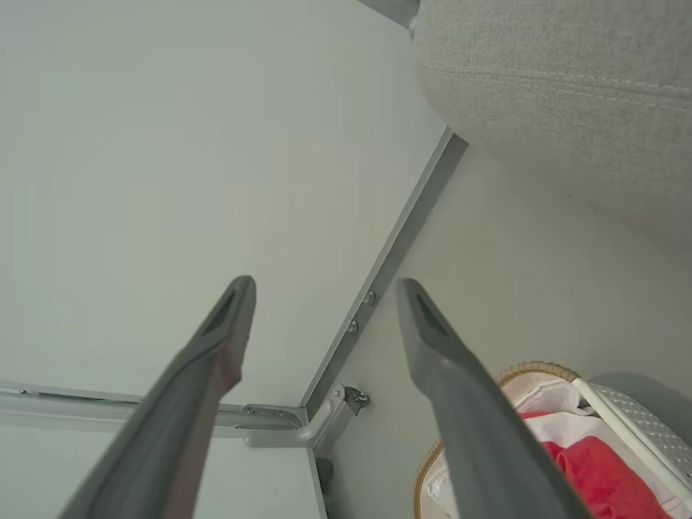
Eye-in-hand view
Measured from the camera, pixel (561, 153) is 239 millimeters away.
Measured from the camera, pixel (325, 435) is 896 millimeters away.
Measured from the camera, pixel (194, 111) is 556 millimeters away.
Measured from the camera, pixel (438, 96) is 333 millimeters away.
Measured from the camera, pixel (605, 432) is 338 millimeters away.
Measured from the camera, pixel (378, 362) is 806 millimeters away.
